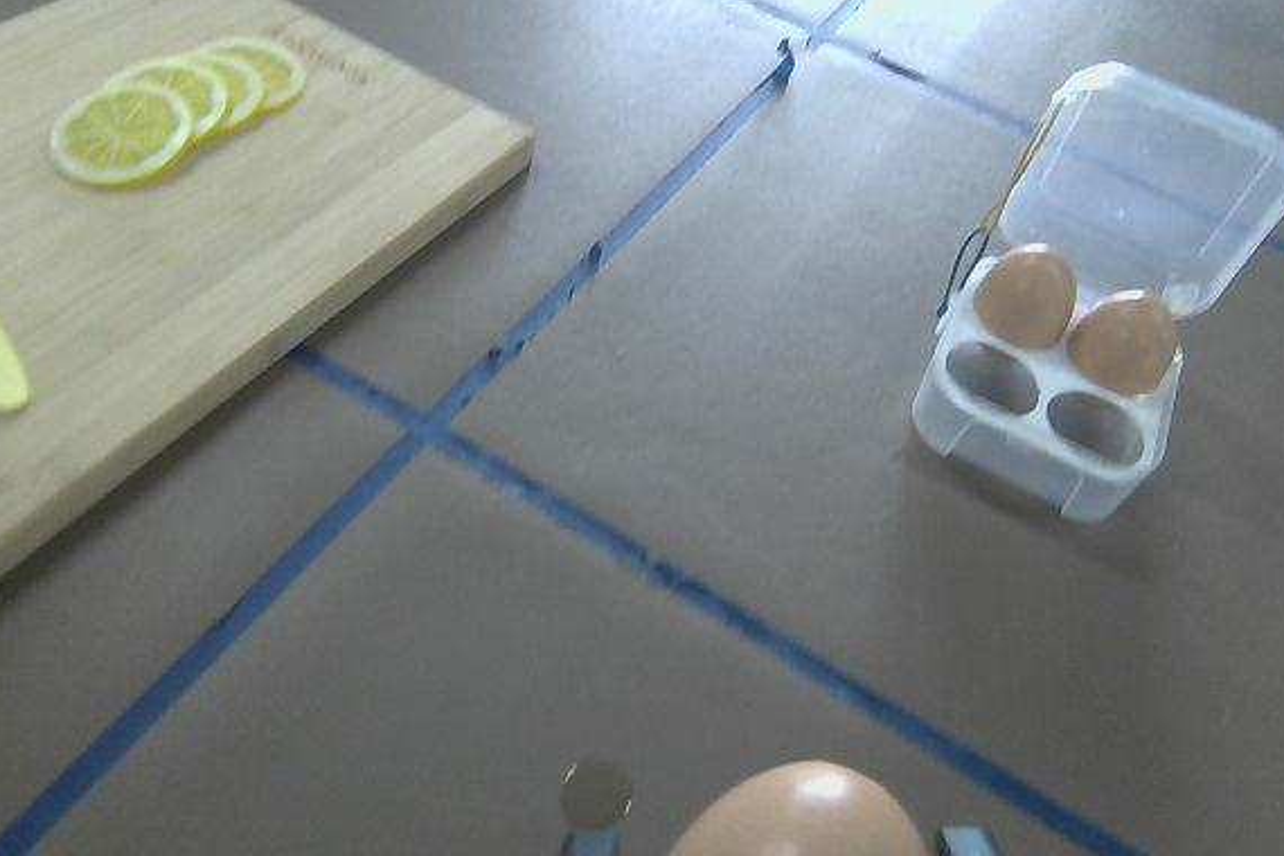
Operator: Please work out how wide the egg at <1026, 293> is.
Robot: 38 mm
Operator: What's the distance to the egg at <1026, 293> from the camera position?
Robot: 432 mm
